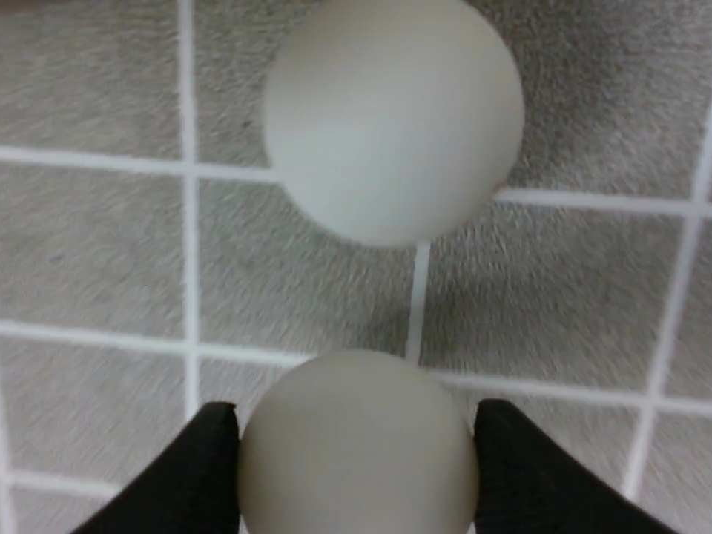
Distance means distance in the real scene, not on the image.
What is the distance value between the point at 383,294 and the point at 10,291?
8.3 cm

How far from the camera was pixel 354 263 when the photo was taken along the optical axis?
13.9 cm

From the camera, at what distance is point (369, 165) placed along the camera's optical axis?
0.099 metres

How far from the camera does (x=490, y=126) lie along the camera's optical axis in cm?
9.7

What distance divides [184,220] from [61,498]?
0.079 metres

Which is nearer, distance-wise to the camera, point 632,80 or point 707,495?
point 632,80

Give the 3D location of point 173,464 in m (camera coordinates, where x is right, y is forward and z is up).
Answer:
(-0.025, 0.092, -0.027)

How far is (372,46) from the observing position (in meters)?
0.095

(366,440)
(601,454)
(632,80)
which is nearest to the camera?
(366,440)

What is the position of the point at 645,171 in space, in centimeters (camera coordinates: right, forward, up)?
(5.4, 12.8, 1.8)

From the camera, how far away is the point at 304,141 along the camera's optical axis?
101 millimetres

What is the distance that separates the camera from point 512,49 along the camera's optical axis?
125mm

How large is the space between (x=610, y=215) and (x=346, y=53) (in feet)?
0.211

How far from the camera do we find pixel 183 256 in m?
0.142

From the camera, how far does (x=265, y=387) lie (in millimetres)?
149

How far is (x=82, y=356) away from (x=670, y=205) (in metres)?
0.127

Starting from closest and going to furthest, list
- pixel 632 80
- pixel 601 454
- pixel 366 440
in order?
pixel 366 440
pixel 632 80
pixel 601 454

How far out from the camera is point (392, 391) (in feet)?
0.343

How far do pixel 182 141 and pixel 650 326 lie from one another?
0.101m

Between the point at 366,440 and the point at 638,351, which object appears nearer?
the point at 366,440

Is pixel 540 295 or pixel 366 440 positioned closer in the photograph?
pixel 366 440

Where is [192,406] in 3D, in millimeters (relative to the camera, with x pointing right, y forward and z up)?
(-37, 152, -32)

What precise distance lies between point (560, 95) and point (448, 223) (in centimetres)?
4.1
